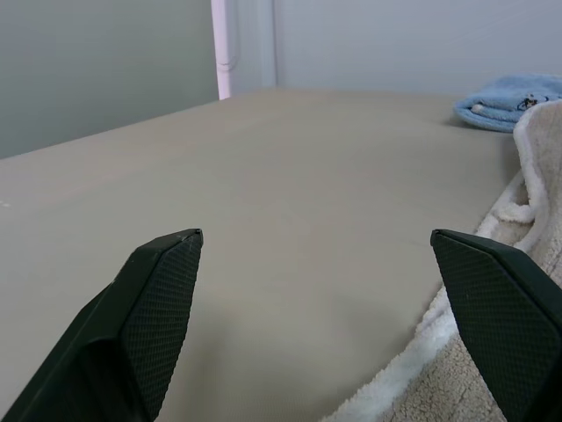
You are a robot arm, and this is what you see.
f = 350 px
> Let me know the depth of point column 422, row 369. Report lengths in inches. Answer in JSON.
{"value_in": 4.9}
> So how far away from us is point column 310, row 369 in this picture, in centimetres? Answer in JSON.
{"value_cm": 13.2}
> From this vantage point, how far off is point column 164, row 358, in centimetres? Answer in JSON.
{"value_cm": 7.3}
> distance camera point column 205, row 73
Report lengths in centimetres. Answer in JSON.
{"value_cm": 82.5}
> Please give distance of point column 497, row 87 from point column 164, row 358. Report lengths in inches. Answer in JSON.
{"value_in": 19.5}
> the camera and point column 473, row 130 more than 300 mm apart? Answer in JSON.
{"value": true}
